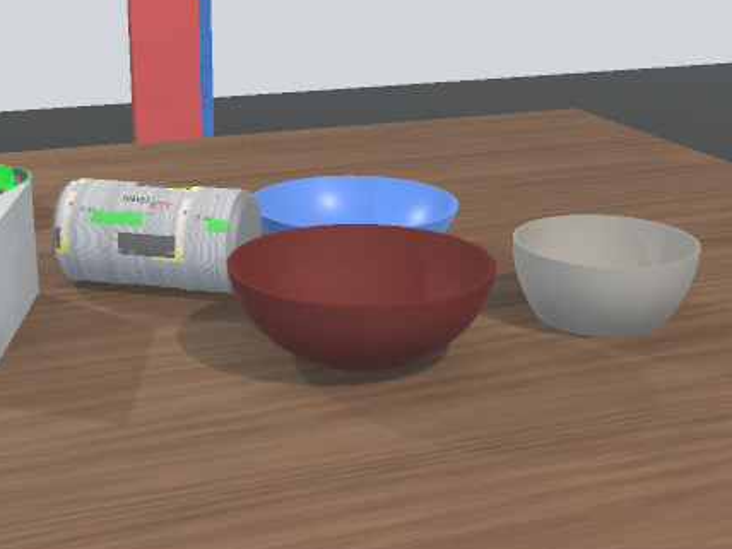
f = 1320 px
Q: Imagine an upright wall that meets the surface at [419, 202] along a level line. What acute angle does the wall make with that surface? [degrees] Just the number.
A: 29
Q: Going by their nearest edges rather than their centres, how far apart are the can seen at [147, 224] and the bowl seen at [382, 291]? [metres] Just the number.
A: 0.031
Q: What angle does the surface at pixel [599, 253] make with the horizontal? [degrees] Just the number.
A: 71
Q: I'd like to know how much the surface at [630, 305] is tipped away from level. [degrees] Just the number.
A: 72
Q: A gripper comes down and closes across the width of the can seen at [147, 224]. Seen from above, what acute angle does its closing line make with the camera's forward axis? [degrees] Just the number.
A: 12
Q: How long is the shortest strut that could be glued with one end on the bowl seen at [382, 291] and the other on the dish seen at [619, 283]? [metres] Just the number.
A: 0.030
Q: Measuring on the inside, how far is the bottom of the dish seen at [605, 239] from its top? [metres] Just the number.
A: 0.046
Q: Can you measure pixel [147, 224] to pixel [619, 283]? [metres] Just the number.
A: 0.288
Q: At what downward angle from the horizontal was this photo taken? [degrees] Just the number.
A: 18
